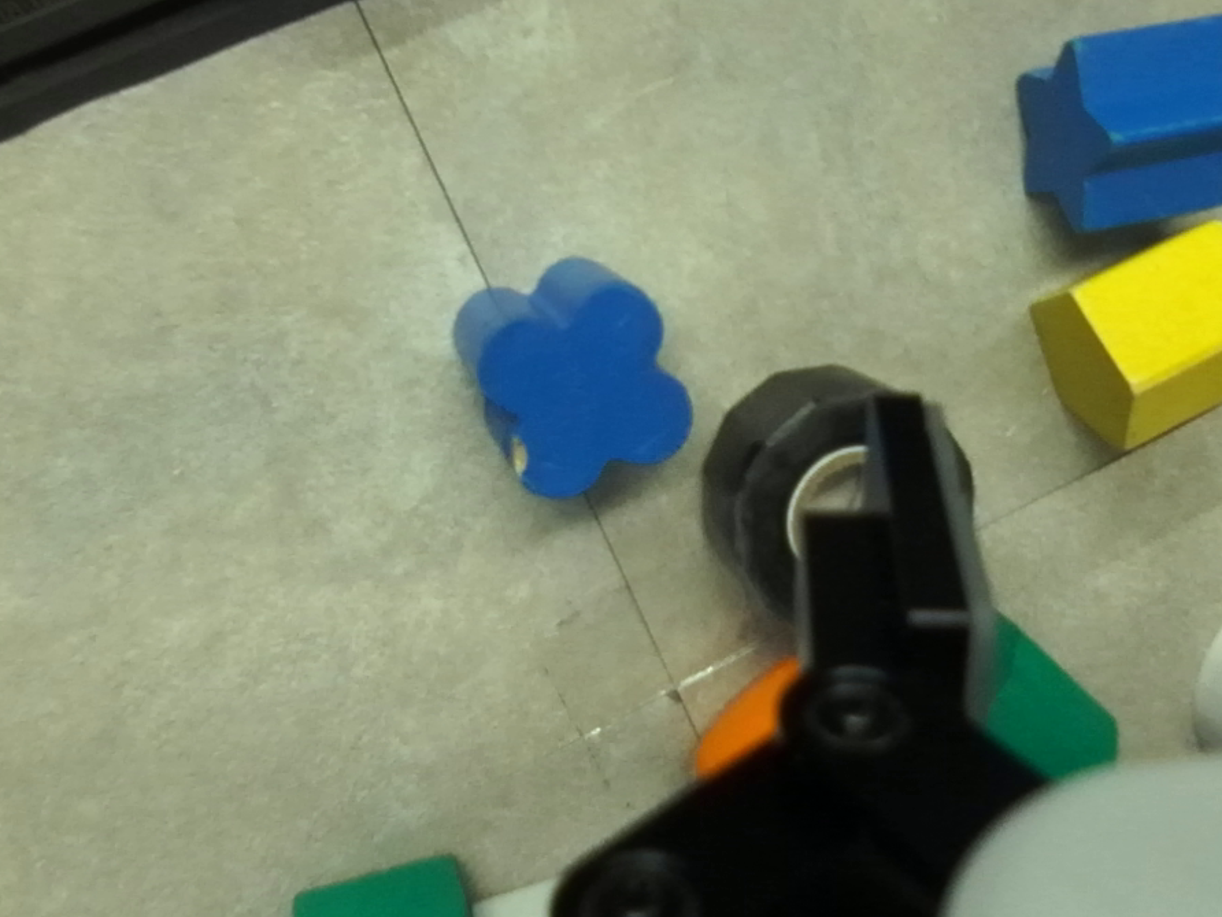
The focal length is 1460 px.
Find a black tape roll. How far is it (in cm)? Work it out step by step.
Location: (799, 418)
Edges: (735, 567), (820, 366)
Size in pixels = √((820 − 735)² + (567 − 366)²) = 218 px
Actual size ≈ 4.8 cm
Depth = focal length × actual size ÷ size in pixels = 1460 × 4.8 ÷ 218 = 32.1 cm
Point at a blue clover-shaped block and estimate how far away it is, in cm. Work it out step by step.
Location: (589, 407)
Edges: (485, 411), (660, 341)
Size in pixels = √((660 − 485)² + (411 − 341)²) = 188 px
Actual size ≈ 3.6 cm
Depth = focal length × actual size ÷ size in pixels = 1460 × 3.6 ÷ 188 = 28.0 cm
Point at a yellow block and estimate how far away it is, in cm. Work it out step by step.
Location: (1165, 331)
Edges: (1126, 260), (1199, 413)
Size in pixels = √((1199 − 1126)² + (413 − 260)²) = 170 px
Actual size ≈ 4.0 cm
Depth = focal length × actual size ÷ size in pixels = 1460 × 4.0 ÷ 170 = 34.4 cm
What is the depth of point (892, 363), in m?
0.344
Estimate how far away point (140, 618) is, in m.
0.307
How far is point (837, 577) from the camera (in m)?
0.129
